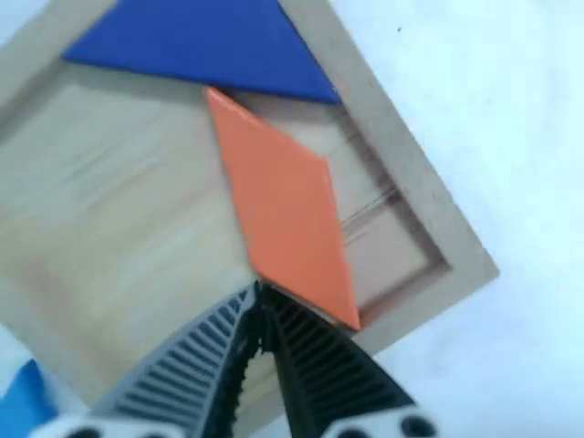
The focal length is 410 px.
1. Along the viewing direction, how far away is the orange parallelogram @ column 287, row 229? Reply in plain English.
Looks like 4.3 inches.
2. In the actual world, pixel column 165, row 336 is how far from the square wooden tray @ column 412, row 174? Reply in plain English.
The distance is about 3.3 inches.
3. How much farther from the viewer is pixel column 107, row 263 than the blue triangle @ column 196, row 46? Reply in plain English.
I'd say 0.9 inches.
4. Can you measure the blue triangle @ column 196, row 46 to the orange parallelogram @ column 287, row 229? Reply in plain English.
Just about 1.9 inches.
5. Is pixel column 165, row 336 nearer the camera than pixel column 350, row 89 is? Write 1 for yes and 0 for no.
0
6. What's the depth of the square wooden tray @ column 412, row 174 in this frame? Reply in plain English.
4.1 inches from the camera.
7. Report the depth value at pixel column 290, row 248. Reply in plain English.
Roughly 4.4 inches from the viewpoint.
